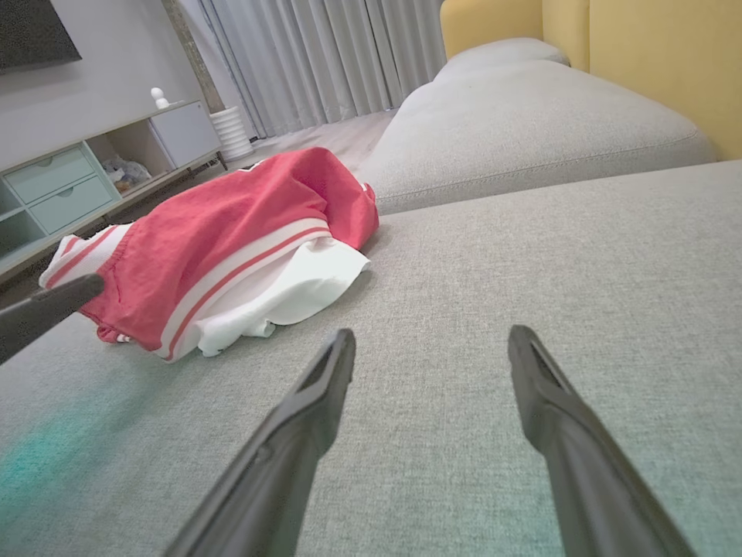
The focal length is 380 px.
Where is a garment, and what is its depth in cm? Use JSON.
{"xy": [225, 268], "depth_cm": 24.5}
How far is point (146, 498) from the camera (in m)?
0.167
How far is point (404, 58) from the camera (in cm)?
316.7
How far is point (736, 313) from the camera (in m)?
0.174
